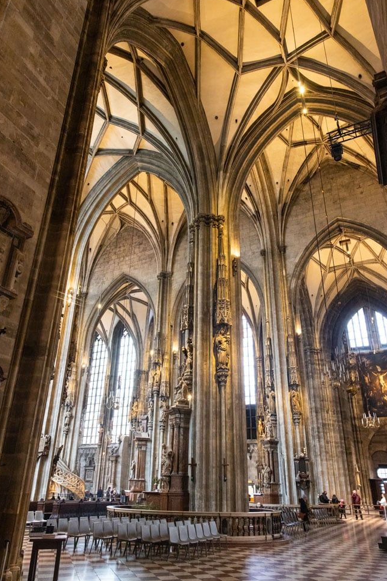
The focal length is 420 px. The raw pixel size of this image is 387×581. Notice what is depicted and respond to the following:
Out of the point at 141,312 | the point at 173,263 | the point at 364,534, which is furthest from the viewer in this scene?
the point at 141,312

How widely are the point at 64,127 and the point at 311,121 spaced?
16022mm

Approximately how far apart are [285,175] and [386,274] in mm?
12118

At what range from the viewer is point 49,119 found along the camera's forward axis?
23.1 feet

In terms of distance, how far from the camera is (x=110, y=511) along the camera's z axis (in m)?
12.7

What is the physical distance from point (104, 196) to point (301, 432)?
15131 millimetres

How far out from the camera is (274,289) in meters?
21.7

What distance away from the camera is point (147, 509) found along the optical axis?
1232 centimetres

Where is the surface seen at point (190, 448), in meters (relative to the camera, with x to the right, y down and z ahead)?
(-0.10, 5.08, 13.59)

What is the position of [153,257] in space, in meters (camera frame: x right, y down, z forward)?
(-2.64, -2.15, 27.99)

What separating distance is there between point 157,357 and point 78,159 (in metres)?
16.6

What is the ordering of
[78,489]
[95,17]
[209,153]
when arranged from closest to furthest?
[95,17]
[209,153]
[78,489]

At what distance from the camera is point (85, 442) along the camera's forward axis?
112 feet

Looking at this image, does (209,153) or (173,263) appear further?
(173,263)

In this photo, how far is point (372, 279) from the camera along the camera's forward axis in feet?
101

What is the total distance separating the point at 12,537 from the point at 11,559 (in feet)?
0.81

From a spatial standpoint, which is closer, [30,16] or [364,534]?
[30,16]

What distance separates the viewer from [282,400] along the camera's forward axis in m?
19.7

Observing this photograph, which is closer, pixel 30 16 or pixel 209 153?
pixel 30 16

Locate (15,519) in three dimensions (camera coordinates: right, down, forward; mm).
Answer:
(-2298, 2960, 5481)

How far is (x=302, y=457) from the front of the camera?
1836 centimetres

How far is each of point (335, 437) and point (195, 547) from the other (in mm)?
20919

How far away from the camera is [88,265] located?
1112 inches
